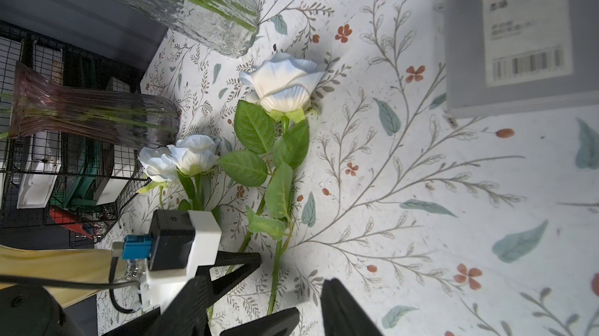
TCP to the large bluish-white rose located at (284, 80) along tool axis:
16cm
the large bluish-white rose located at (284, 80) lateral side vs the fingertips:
right
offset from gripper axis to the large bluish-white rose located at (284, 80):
right: 1cm / up: 5cm
